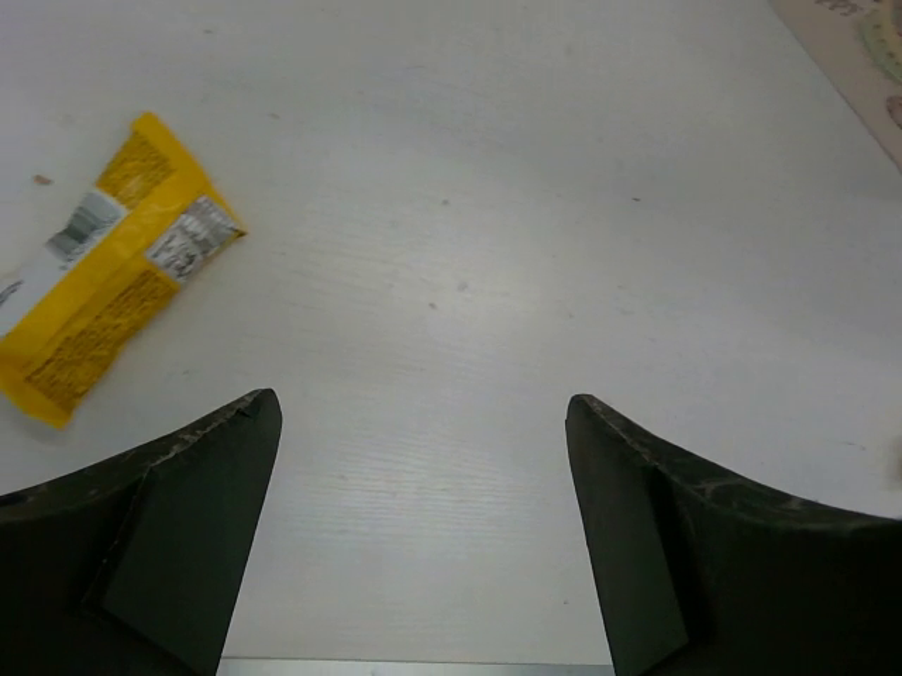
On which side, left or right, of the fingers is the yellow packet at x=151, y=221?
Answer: left
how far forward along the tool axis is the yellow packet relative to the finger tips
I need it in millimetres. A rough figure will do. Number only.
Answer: 101
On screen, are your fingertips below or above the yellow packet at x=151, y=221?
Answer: below
